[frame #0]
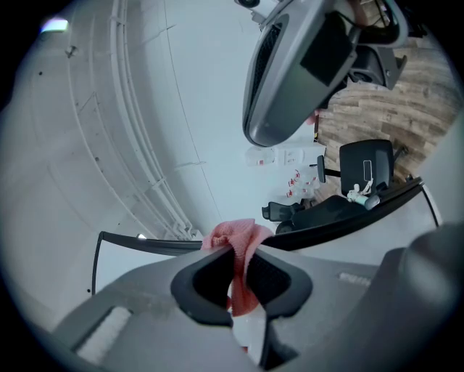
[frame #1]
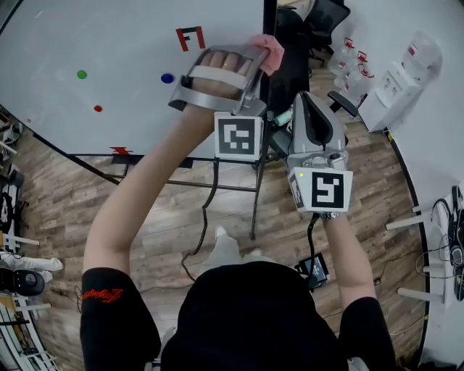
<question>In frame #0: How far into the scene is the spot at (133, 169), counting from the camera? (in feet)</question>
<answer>5.5</answer>
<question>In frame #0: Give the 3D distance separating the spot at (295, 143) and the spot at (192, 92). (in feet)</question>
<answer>5.9</answer>
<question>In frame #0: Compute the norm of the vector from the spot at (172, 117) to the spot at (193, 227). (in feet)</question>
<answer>9.6</answer>
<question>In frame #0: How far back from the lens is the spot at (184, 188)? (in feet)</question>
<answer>7.5</answer>
